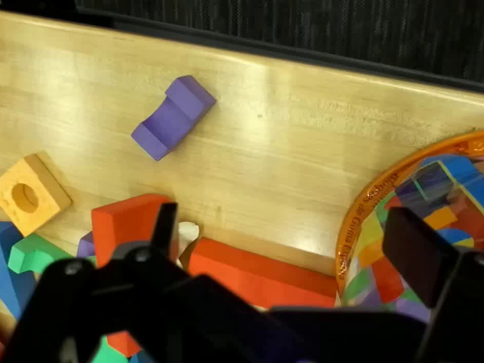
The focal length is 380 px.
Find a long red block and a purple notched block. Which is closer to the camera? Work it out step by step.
Long red block: at (271, 283), depth ≈ 37.9 cm
Purple notched block: at (189, 101), depth ≈ 33.8 cm
Depths: 33.8 < 37.9
Closer: purple notched block
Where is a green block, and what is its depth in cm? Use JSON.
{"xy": [35, 252], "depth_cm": 47.9}
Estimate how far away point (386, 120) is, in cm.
33.9
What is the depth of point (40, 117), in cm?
43.9
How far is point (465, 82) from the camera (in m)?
1.080
